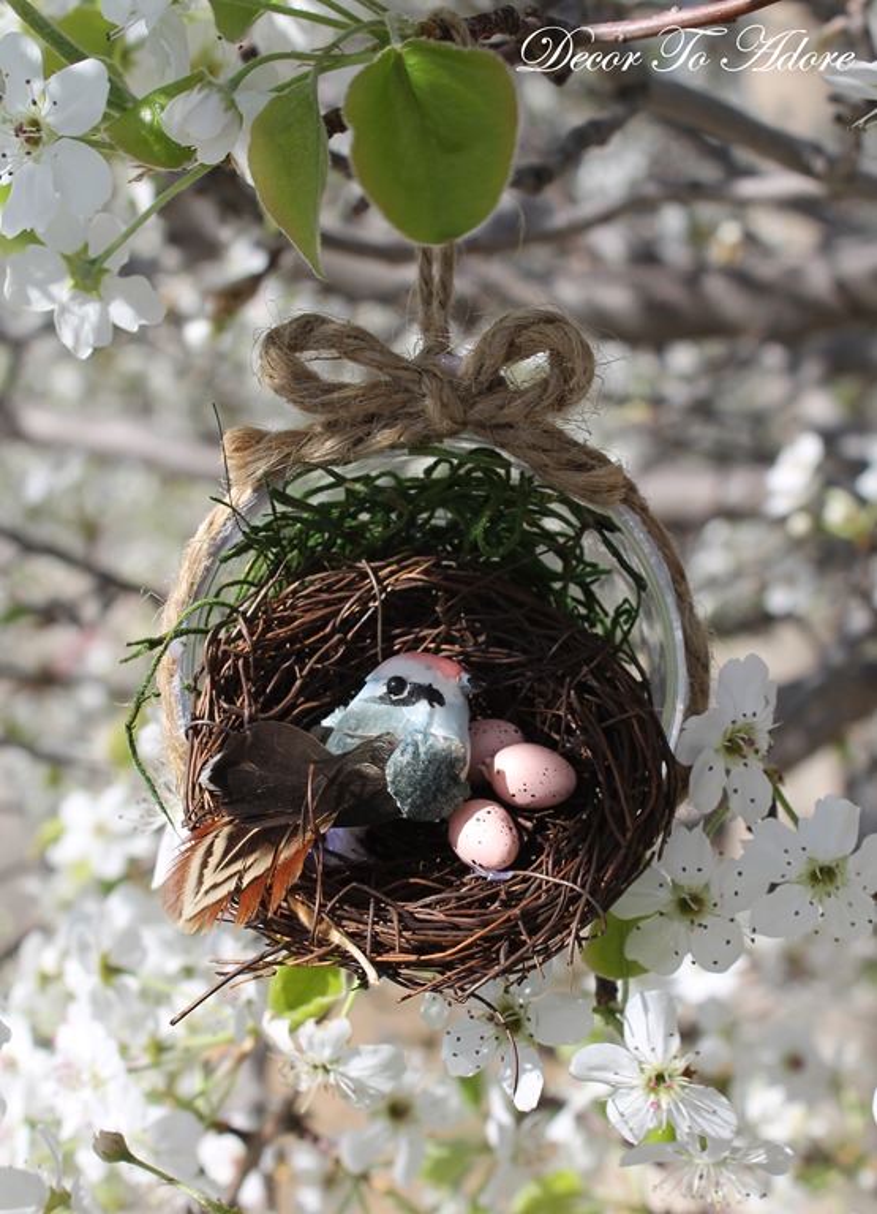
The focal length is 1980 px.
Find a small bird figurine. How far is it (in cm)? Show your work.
Pixel: (321, 786)
Endpoints: (163, 900), (476, 682)
Size in the image = sqrt((476 - 163)^2 + (900 - 682)^2) = 381 px
True size ≈ 6.2 cm
Depth = focal length * true size / size in the image = 1980 * 6.2 / 381 = 32.2 cm
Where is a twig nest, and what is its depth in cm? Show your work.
Pixel: (492, 623)
Endpoints: (345, 471), (558, 950)
Size in the image = sqrt((558 - 345)^2 + (950 - 471)^2) = 524 px
True size ≈ 8.9 cm
Depth = focal length * true size / size in the image = 1980 * 8.9 / 524 = 33.6 cm
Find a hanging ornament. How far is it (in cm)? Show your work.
Pixel: (424, 659)
Endpoints: (398, 982), (449, 248)
Size in the image = sqrt((449 - 398)^2 + (982 - 248)^2) = 736 px
True size ≈ 12.2 cm
Depth = focal length * true size / size in the image = 1980 * 12.2 / 736 = 32.8 cm
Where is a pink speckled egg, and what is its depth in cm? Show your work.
Pixel: (531, 776)
Endpoints: (487, 767), (574, 784)
Size in the image = sqrt((574 - 487)^2 + (784 - 767)^2) = 89 px
True size ≈ 1.5 cm
Depth = focal length * true size / size in the image = 1980 * 1.5 / 89 = 33.4 cm
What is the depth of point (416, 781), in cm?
33.2
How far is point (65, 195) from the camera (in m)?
0.30
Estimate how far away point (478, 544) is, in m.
0.34
